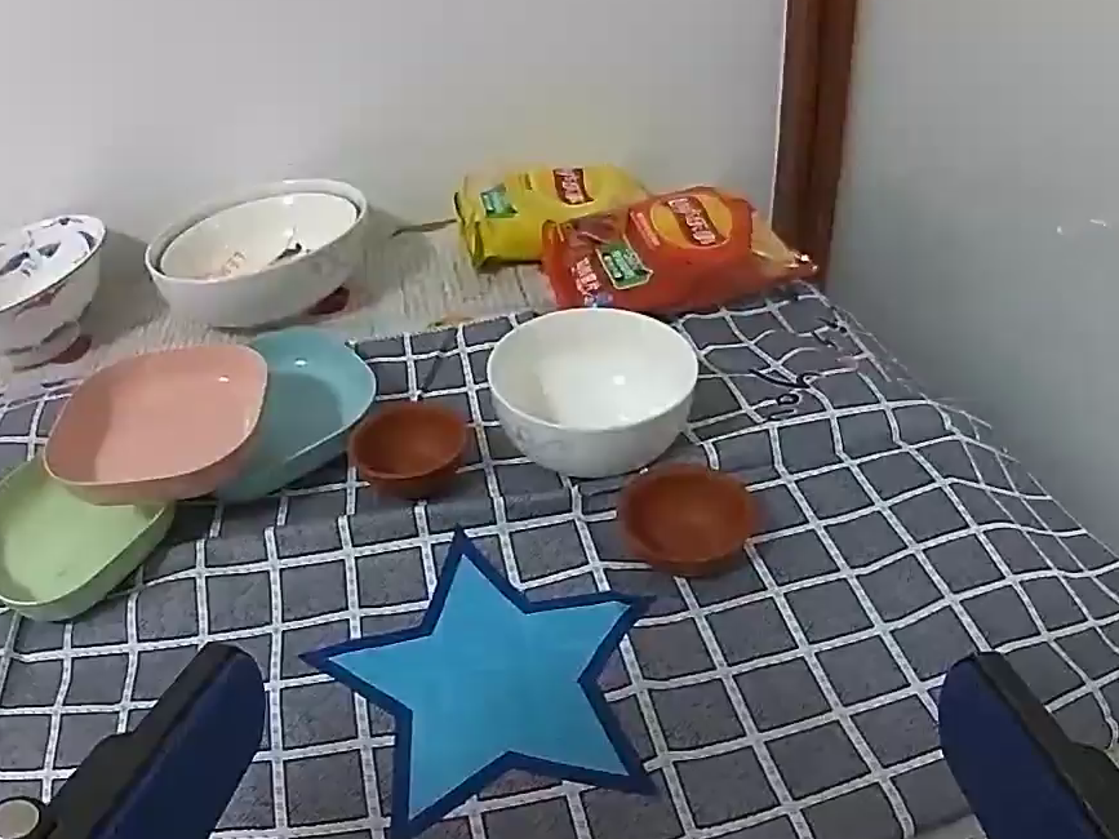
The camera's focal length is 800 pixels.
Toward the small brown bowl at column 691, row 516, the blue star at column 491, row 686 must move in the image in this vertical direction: up.
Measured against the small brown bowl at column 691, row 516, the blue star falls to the left in the image.
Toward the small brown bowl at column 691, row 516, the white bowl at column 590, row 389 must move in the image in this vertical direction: down.
